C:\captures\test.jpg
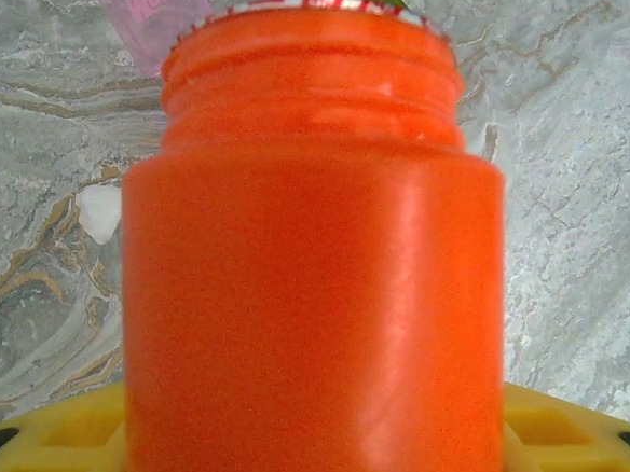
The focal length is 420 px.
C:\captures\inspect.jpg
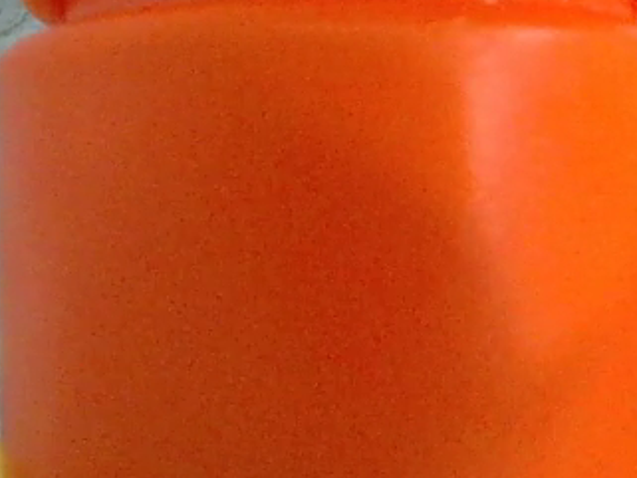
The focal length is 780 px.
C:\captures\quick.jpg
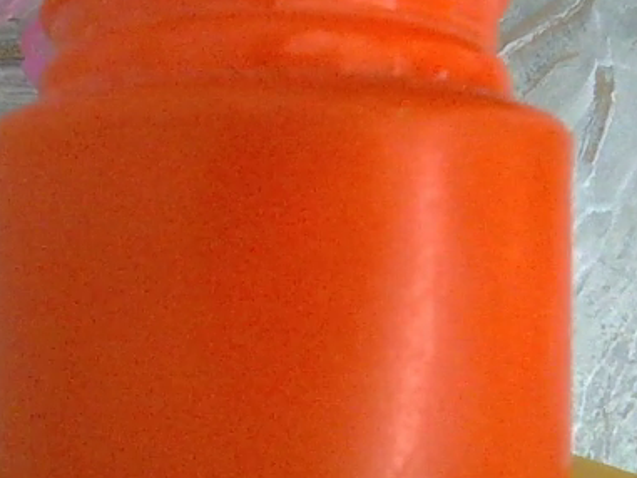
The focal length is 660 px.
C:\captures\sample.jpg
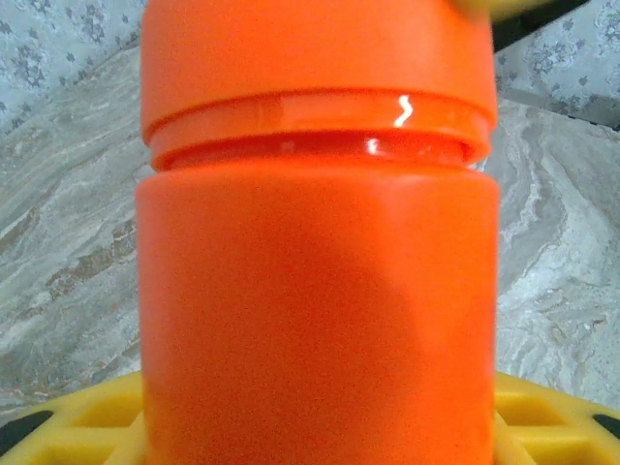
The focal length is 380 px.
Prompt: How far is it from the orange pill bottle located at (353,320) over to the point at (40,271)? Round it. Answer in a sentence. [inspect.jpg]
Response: My estimate is 0.02 m.

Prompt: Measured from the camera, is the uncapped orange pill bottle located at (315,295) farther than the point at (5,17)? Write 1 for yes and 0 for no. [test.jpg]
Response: 0

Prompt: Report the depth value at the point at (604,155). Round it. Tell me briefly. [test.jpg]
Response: Estimated at 0.19 m.

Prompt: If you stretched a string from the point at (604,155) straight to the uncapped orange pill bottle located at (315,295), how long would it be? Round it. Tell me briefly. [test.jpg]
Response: approx 0.20 m

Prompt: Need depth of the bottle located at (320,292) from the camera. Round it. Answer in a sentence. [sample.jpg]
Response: The bottle located at (320,292) sits about 0.05 m away.

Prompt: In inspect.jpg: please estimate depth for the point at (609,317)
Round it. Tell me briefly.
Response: About 0.05 m from the camera.

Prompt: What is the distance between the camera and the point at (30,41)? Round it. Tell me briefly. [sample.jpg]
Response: Depth: 0.46 m.

